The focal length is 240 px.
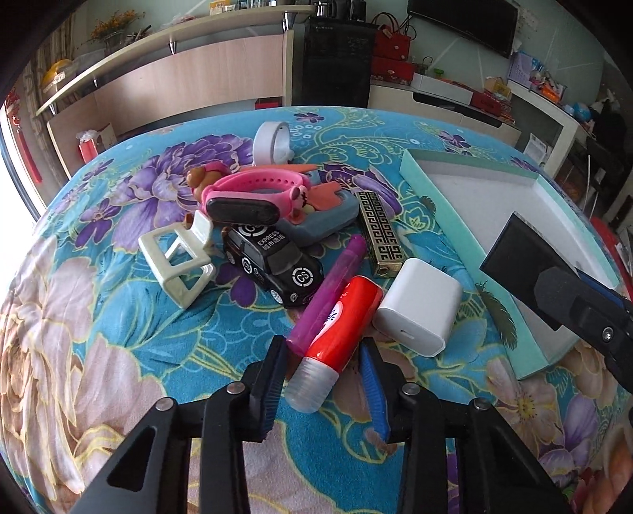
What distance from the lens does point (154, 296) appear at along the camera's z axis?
0.447 feet

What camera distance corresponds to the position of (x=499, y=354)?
0.411ft

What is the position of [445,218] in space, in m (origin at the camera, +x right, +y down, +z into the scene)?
(0.102, -0.049, 0.176)

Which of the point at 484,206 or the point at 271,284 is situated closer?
the point at 271,284

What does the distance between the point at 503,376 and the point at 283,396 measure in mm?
137

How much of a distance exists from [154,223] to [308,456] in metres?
0.212

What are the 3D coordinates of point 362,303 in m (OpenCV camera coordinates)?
(0.021, 0.012, 0.121)

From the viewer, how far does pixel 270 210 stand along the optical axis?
127 millimetres

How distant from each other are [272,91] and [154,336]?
1.447 meters

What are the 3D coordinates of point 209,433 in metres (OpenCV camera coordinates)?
(-0.032, 0.044, 0.054)

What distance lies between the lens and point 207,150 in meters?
0.252

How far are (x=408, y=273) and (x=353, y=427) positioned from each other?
0.286 ft

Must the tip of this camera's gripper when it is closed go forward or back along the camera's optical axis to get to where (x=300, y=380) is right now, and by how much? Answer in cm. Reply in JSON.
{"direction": "back", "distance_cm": 2.7}

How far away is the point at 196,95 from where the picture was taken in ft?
3.103

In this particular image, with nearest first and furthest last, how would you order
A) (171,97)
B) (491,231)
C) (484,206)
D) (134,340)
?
(134,340) → (491,231) → (484,206) → (171,97)

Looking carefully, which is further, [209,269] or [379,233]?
[379,233]

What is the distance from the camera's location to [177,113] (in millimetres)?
1002

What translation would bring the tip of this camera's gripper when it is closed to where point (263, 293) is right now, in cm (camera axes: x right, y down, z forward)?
(-3.5, -2.6, 1.3)

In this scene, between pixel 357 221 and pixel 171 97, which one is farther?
pixel 171 97

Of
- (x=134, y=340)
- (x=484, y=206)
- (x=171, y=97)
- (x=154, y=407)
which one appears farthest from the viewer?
(x=171, y=97)

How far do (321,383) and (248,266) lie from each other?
0.080 m

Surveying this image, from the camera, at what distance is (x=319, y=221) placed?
0.509 feet

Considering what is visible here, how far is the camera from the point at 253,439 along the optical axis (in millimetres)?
64

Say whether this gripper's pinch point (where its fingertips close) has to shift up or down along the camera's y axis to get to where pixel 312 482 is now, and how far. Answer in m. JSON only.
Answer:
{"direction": "down", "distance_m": 0.062}

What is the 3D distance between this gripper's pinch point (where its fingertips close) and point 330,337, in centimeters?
2.2

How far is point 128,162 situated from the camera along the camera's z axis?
24.7cm

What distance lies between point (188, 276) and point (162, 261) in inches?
1.10
